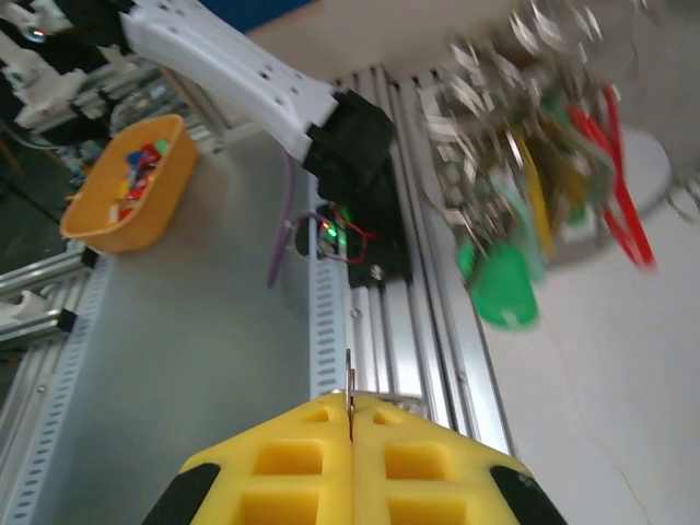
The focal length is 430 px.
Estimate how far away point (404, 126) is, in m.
0.60
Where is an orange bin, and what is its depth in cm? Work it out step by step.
Pixel: (85, 219)
Edge pixels: (98, 249), (179, 116)
Span in pixels = √((179 - 98)² + (249 - 116)²) = 156 px
Physical span ≈ 24.9 cm
Distance from the camera = focal length × physical span / span in pixels = 430 × 24.9 / 156 = 68.6 cm
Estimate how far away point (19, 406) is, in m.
0.57
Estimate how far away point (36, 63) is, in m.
1.05
